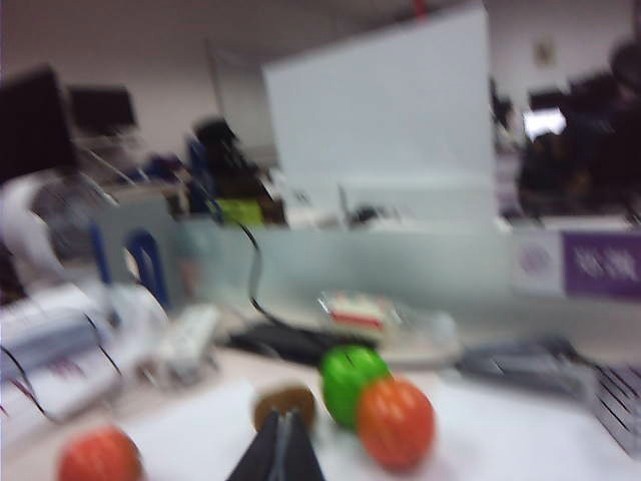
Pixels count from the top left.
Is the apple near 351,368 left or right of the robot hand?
right

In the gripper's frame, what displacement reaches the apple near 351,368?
right: 3.0 centimetres, down: 29.9 centimetres, forward: 29.0 centimetres

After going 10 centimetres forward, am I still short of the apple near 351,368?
yes

